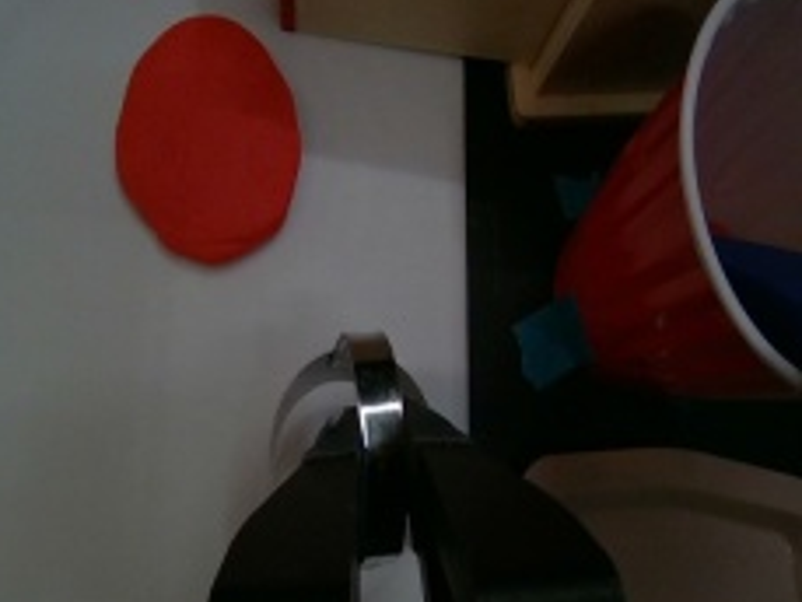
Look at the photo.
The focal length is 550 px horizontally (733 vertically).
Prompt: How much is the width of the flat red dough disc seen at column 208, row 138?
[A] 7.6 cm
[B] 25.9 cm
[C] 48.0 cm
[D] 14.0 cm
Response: A

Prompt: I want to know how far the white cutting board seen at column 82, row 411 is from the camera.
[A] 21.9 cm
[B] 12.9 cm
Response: A

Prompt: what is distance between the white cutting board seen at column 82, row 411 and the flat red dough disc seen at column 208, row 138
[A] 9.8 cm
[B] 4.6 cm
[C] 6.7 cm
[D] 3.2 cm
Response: A

